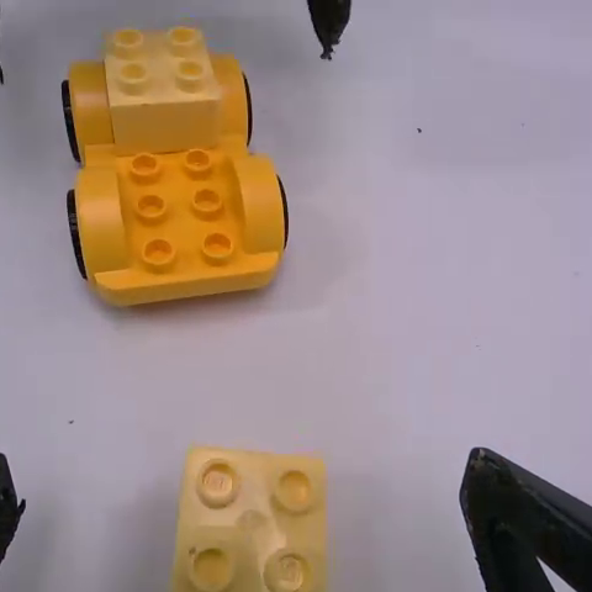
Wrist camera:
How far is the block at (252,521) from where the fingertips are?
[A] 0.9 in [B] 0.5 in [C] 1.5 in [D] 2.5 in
[B]

